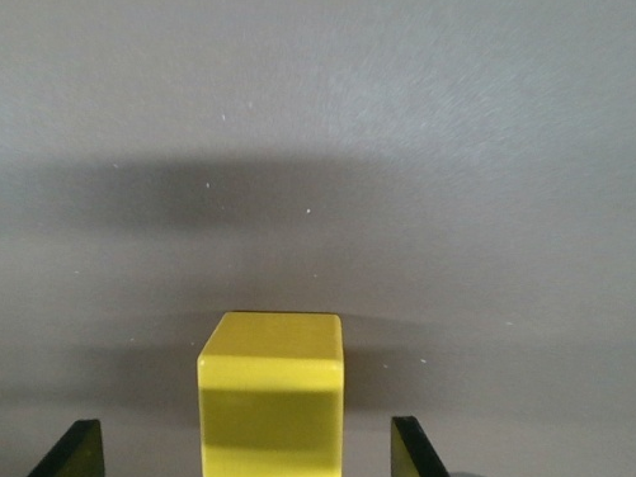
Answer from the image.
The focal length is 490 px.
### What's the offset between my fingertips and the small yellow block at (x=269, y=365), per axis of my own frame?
Right by 0.7 cm, up by 1.7 cm, forward by 1.3 cm

